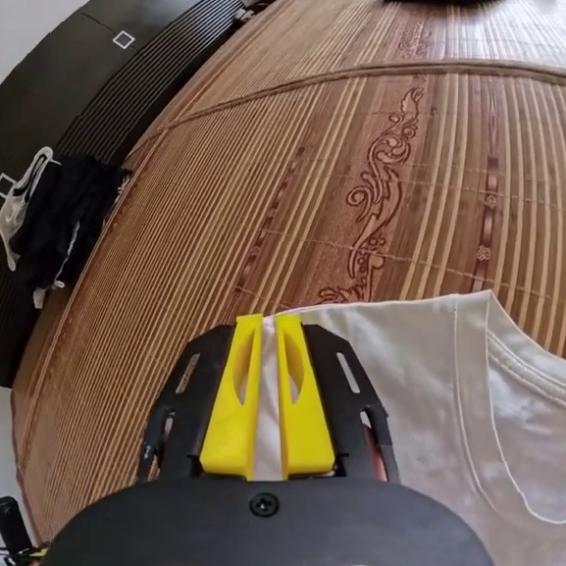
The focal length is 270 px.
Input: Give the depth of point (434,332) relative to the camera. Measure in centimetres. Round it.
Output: approx. 17 centimetres
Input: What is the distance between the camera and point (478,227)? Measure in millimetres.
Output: approx. 184 millimetres
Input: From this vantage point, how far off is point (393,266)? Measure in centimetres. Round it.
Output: approx. 21 centimetres
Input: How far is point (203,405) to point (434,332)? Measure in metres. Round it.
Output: approx. 0.15 metres
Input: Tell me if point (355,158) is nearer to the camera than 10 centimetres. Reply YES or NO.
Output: NO
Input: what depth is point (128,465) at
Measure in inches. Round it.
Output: approx. 11 inches
